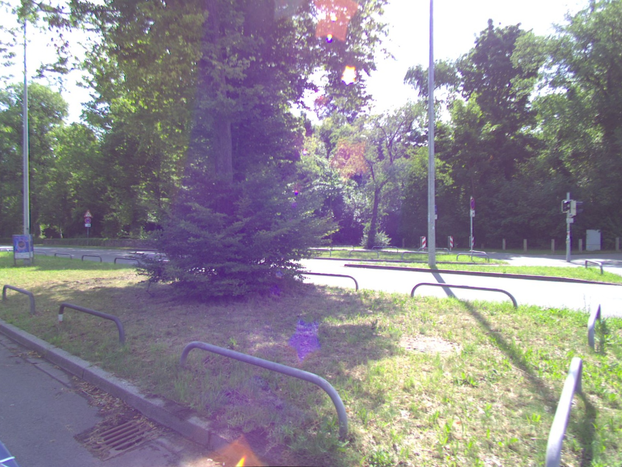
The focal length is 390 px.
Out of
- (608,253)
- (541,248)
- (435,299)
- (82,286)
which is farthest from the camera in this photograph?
(541,248)

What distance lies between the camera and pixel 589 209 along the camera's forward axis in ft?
92.6

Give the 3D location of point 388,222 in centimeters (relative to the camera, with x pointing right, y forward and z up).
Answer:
(863, 4447, 128)

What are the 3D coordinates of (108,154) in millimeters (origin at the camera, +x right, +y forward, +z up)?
(-17167, 31685, 6481)

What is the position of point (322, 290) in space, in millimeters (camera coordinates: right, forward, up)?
(226, 8158, -1158)

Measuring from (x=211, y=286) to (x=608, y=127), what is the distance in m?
30.7

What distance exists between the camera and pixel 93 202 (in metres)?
40.6

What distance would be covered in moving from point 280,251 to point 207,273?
146 cm

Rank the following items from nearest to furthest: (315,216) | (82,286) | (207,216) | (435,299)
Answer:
(207,216), (435,299), (315,216), (82,286)

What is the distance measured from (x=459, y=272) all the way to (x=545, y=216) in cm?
2021

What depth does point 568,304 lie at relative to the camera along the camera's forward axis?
788 centimetres

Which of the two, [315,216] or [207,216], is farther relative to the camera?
[315,216]

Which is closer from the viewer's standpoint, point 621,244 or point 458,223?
point 621,244

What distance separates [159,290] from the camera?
25.7 ft

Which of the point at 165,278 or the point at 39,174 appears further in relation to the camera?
the point at 39,174

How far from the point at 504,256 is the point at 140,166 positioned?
27861mm

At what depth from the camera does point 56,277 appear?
10224mm

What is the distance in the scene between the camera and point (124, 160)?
101ft

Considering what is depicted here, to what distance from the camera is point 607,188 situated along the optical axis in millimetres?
25150

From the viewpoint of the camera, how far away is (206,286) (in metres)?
6.56

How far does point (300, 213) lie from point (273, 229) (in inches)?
49.8

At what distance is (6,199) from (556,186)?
66.3m

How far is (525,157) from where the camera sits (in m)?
37.9
